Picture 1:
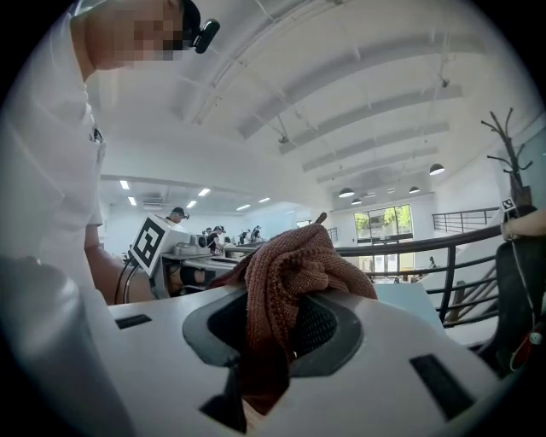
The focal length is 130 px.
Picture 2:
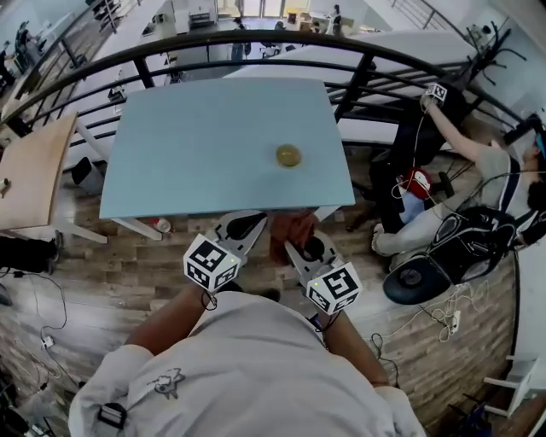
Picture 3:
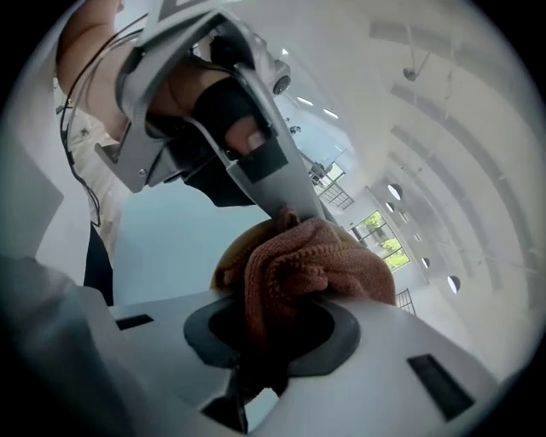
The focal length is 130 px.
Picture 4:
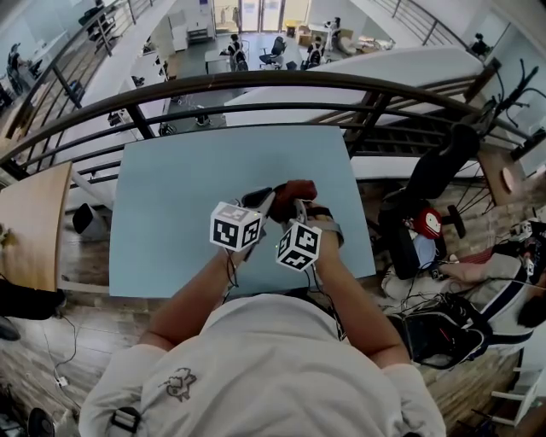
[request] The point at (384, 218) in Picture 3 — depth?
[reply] 5.16 metres.
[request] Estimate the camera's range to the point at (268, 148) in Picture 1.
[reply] 3.40 metres.
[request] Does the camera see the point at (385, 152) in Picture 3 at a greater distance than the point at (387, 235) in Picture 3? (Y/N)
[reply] N.
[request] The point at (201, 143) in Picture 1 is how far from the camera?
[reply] 2.11 metres.
